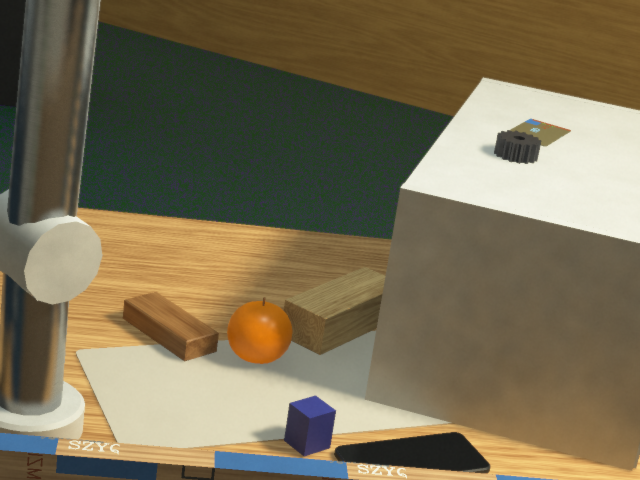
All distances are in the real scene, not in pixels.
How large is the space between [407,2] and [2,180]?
5.673ft

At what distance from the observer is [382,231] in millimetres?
3905

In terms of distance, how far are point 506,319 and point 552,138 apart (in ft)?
0.97

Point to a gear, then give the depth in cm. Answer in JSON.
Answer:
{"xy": [517, 147], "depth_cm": 153.1}

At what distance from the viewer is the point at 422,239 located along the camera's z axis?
1.43 meters

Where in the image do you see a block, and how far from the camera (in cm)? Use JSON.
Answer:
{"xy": [336, 310], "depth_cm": 159.4}

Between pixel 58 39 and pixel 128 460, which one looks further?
pixel 58 39

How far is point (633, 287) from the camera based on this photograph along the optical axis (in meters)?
1.38

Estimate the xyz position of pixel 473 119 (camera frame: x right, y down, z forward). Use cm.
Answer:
(18.3, -14.4, 166.1)

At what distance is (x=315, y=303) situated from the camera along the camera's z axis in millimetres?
1604

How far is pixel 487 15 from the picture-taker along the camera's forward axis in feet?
15.81

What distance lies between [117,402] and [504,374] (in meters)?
0.40

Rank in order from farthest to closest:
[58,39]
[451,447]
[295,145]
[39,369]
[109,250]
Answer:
[295,145]
[109,250]
[451,447]
[39,369]
[58,39]

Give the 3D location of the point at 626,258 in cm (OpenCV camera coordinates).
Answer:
(30.1, 1.8, 137.1)

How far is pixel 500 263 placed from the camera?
1411 mm

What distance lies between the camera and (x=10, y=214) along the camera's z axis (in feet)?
4.13

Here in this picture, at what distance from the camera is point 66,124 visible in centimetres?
122.1

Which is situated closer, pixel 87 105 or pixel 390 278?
pixel 87 105

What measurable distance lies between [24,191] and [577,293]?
0.55 metres
